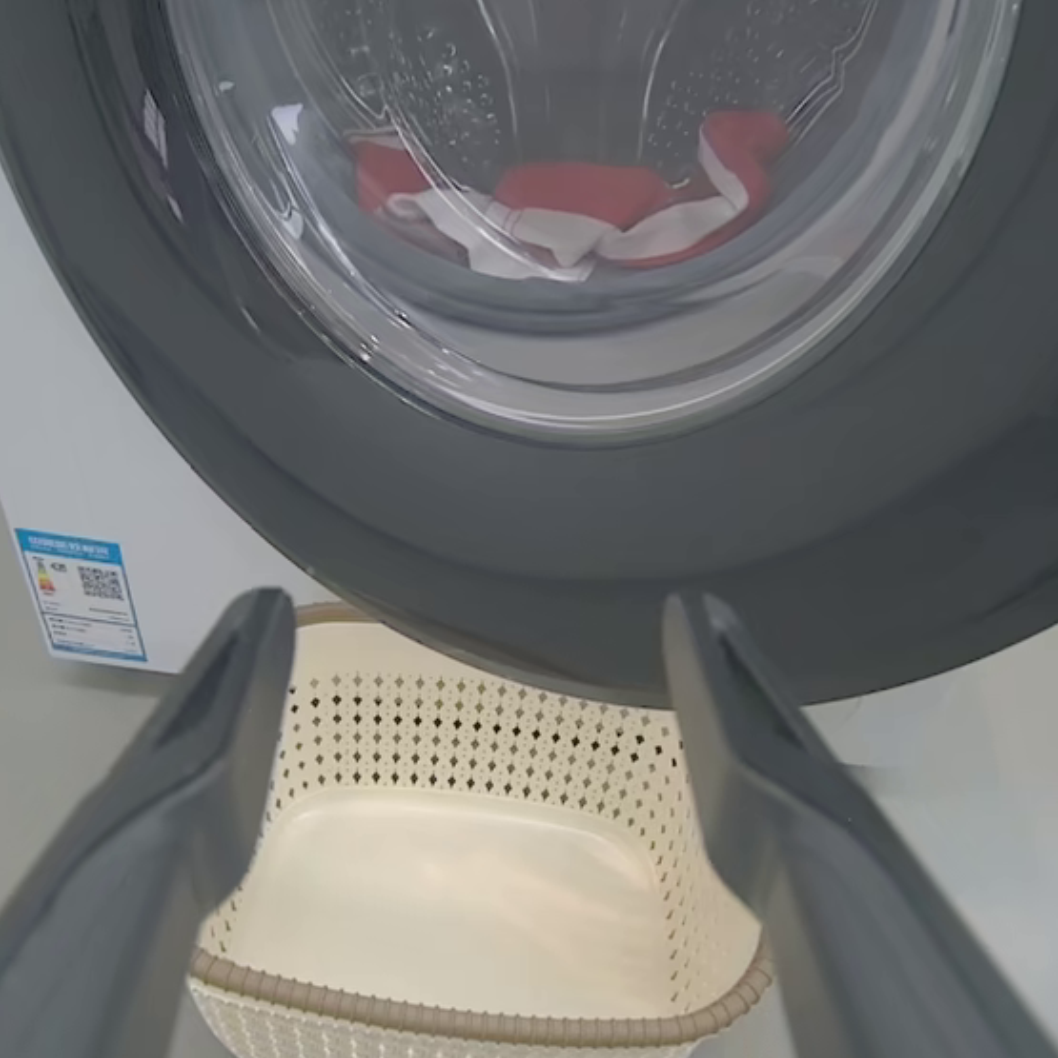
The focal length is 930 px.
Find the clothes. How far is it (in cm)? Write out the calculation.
Position in the image: (593, 195)
Edge pixels: (376, 214), (770, 189)
Span in pixels = √((770 − 376)² + (214 − 189)²) = 395 px
Actual span ≈ 18.5 cm
Distance from the camera = focal length × actual span ÷ span in pixels = 930 × 18.5 ÷ 395 = 43.6 cm
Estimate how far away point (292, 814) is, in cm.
56.1
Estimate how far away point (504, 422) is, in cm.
43.2
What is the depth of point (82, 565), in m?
0.568
